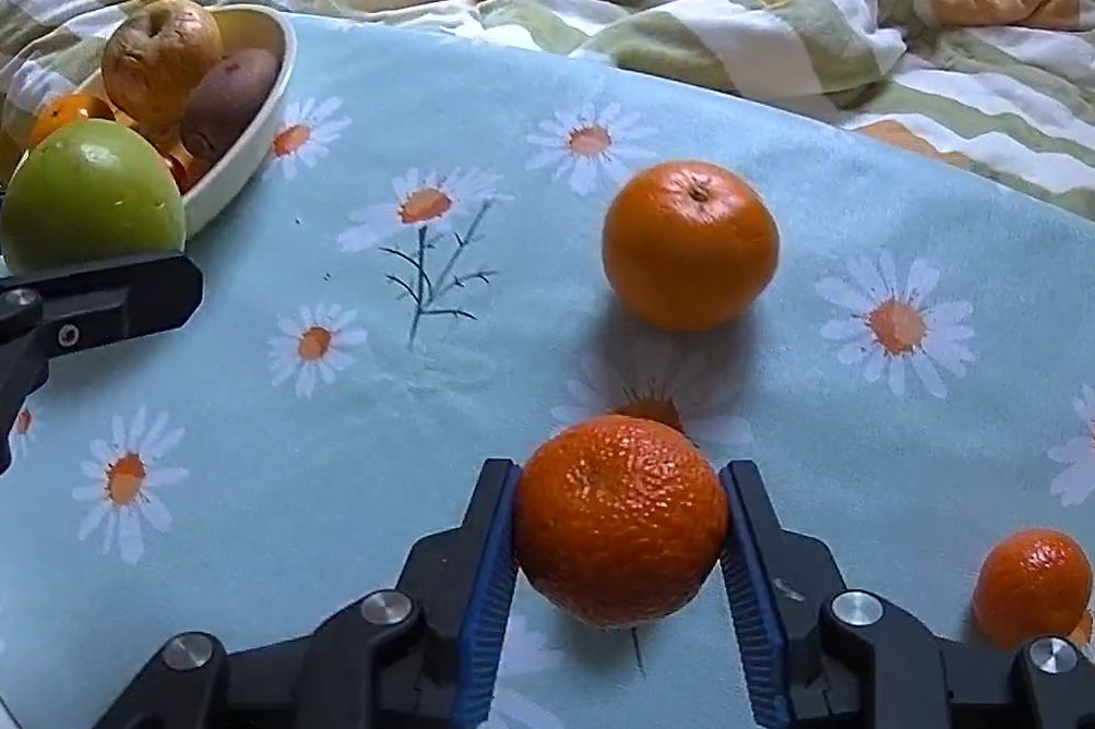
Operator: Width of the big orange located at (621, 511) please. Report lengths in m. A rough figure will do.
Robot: 0.03 metres
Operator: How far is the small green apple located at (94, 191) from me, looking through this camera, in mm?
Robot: 113 millimetres
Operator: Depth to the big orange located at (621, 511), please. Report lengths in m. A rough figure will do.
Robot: 0.10 metres
